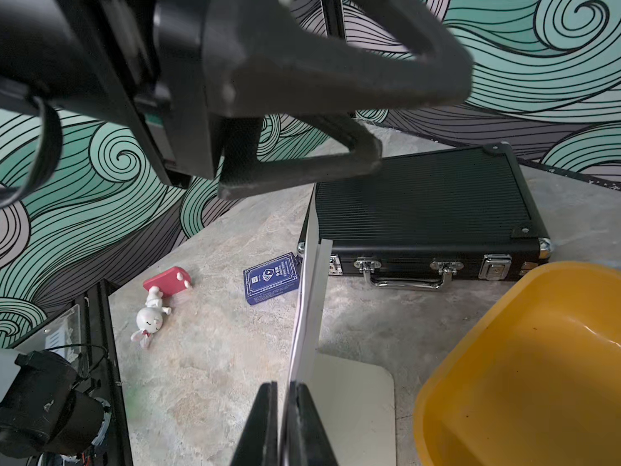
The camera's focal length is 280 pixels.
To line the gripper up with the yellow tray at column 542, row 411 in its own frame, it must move sixteen centimetres down.
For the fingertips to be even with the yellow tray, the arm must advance eleven centimetres.
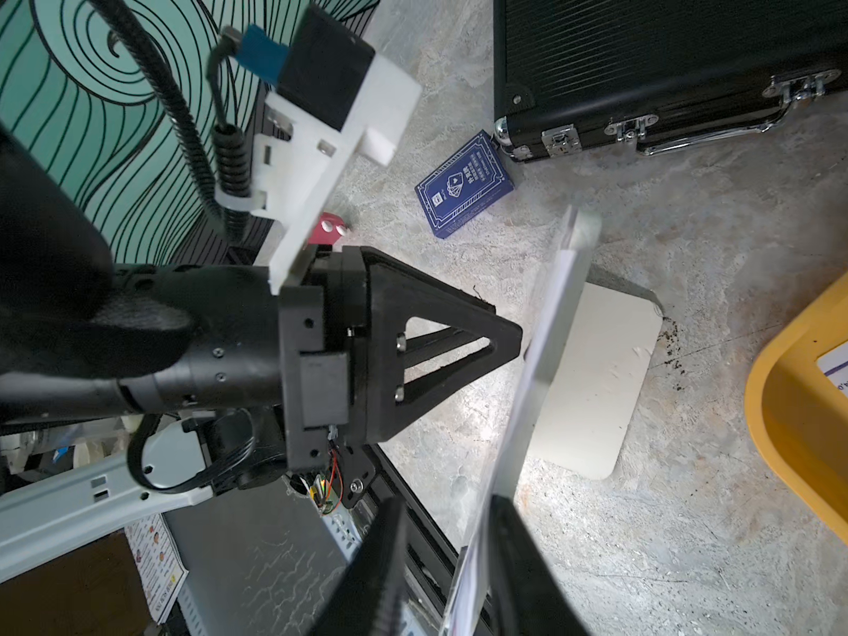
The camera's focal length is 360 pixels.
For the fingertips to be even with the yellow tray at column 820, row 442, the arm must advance eleven centimetres.
